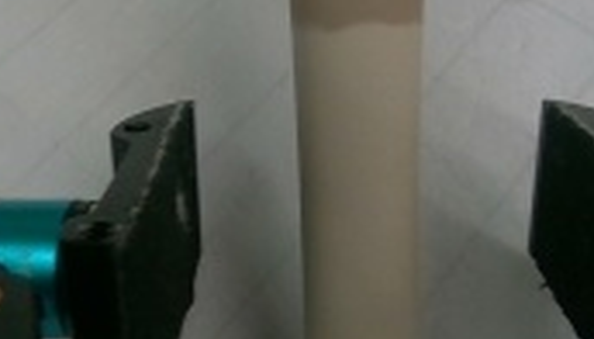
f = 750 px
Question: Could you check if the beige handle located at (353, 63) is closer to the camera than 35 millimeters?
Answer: no

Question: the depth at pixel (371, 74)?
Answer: approximately 73 millimeters

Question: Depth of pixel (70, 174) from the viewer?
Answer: approximately 116 millimeters

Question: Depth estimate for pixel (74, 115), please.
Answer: approximately 120 millimeters

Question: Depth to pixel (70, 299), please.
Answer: approximately 66 millimeters

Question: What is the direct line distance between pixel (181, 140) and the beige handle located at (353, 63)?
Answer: approximately 25 millimeters

